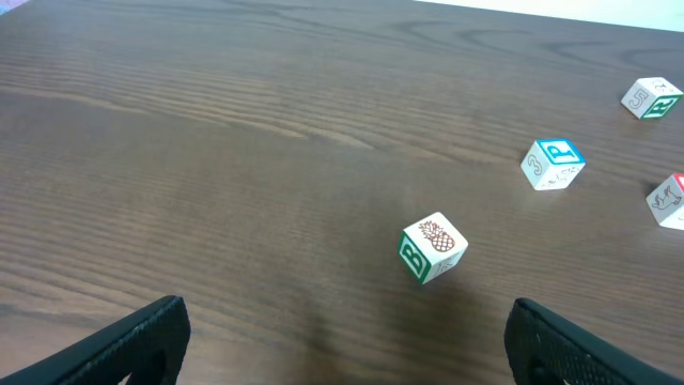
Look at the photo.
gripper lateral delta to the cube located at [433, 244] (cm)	right by 5.5
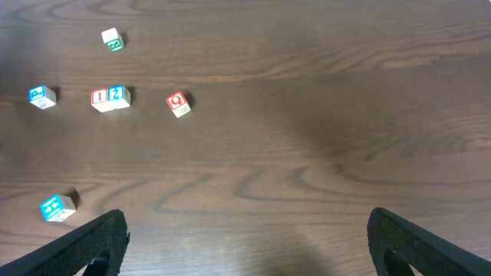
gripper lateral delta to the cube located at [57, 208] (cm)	left by 29.4
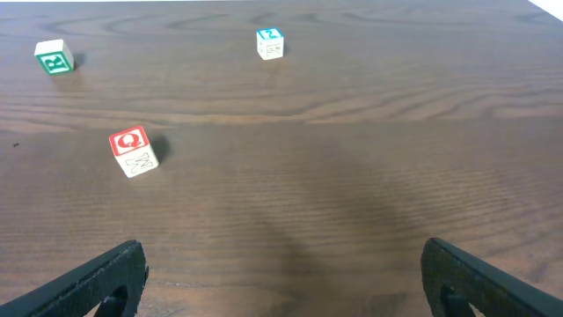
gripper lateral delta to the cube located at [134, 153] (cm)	left by 13.0
